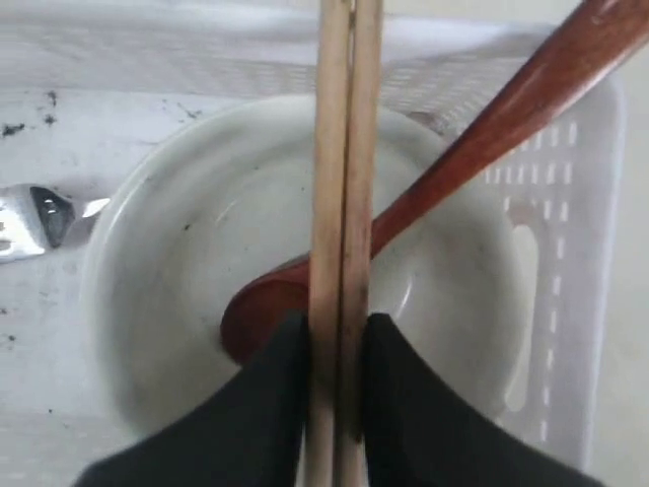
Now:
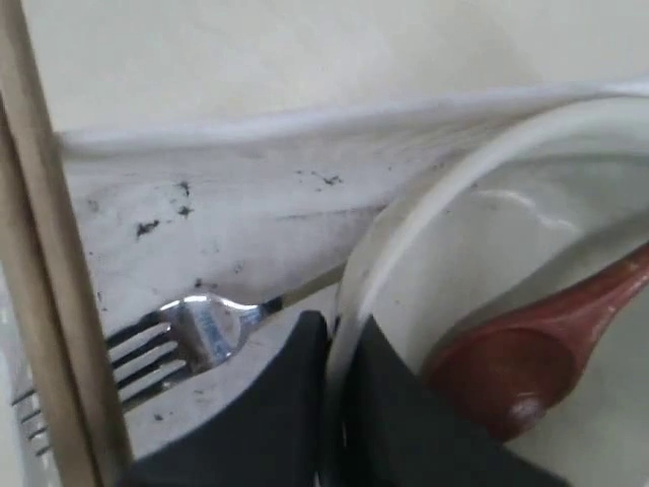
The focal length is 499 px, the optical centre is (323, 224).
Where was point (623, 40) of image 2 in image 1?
out of view
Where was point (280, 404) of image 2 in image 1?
on the gripper
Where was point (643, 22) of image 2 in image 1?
out of view
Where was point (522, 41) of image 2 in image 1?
out of view
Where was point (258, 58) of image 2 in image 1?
out of view
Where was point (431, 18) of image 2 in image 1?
out of view
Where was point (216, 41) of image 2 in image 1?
out of view
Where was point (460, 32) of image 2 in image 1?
out of view
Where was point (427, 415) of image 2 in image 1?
on the gripper
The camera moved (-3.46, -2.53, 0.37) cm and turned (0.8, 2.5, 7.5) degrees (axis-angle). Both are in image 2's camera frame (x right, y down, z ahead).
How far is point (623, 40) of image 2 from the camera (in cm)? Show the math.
Match in image 1: out of view, so can't triangulate
Depth by eye ≈ 19.6 cm
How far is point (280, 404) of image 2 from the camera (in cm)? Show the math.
Match in image 1: it moves with the camera, so can't triangulate
Depth by eye ≈ 7.5 cm
